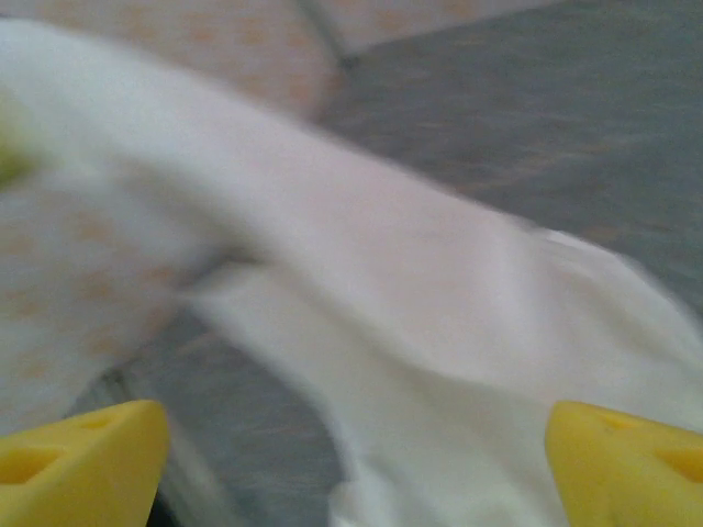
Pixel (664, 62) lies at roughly 0.403 m from the camera.
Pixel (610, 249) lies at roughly 0.332 m from the camera.
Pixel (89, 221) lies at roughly 0.644 m from the camera.
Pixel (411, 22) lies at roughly 0.713 m from the camera.
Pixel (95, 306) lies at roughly 0.674 m from the camera.
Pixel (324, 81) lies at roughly 0.864 m from the camera.
